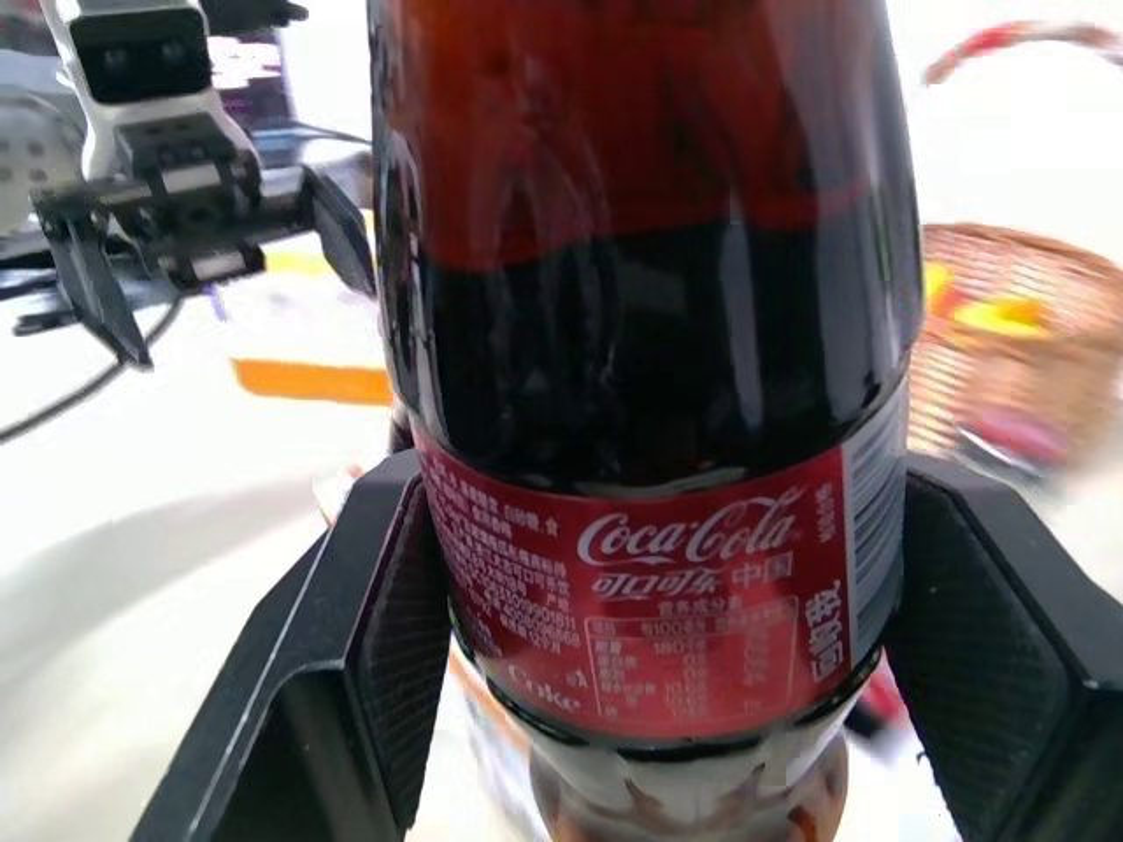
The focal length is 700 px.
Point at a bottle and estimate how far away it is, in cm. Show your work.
Pixel: (720, 565)
Opposite edges: (411, 421), (904, 421)
Span in the image = 904 − 411 = 493 px
Actual span ≈ 4.4 cm
Depth = focal length × actual span ÷ span in the image = 700 × 4.4 ÷ 493 = 6.2 cm
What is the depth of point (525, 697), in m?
0.069
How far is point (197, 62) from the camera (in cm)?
24.2
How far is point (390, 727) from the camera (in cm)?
6.3
